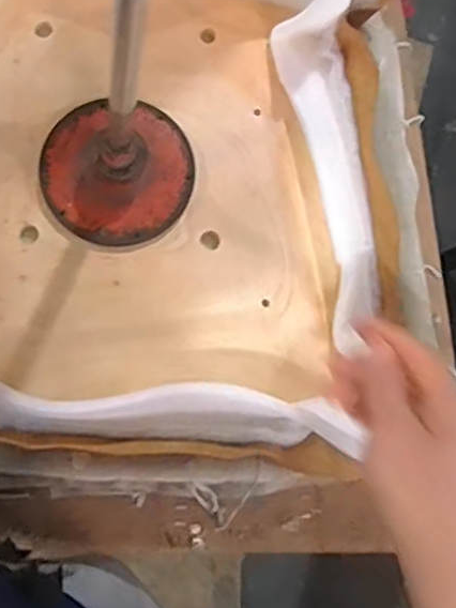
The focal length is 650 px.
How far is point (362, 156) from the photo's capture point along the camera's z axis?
643 mm

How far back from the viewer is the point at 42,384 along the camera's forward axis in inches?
22.34

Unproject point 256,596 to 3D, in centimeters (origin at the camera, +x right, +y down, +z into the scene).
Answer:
(4.8, 64.3, 162.0)

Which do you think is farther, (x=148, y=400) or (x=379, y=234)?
(x=379, y=234)

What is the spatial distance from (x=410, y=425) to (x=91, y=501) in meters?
0.302

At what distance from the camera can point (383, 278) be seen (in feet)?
2.074

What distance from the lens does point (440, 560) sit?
0.412 m

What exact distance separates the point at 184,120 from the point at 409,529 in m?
0.392

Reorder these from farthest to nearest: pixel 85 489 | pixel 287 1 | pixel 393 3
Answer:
1. pixel 393 3
2. pixel 287 1
3. pixel 85 489

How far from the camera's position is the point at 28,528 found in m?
0.594

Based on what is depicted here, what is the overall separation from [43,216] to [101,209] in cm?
5.5

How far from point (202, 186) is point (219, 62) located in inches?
5.52

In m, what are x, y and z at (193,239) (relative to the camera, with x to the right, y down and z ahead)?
(-0.033, -0.061, 0.614)

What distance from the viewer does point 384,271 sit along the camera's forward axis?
0.631 meters

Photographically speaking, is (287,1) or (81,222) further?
(287,1)

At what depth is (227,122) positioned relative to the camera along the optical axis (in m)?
0.639

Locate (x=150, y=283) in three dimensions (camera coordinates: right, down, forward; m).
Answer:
(-0.072, -0.020, 0.597)

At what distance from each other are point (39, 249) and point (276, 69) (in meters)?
0.306

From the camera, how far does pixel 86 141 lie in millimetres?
595

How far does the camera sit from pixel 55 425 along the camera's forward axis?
53.4 centimetres

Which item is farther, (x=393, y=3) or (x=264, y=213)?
(x=393, y=3)

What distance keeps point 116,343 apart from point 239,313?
0.376 ft

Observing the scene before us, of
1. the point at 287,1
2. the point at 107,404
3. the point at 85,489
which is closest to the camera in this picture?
the point at 107,404
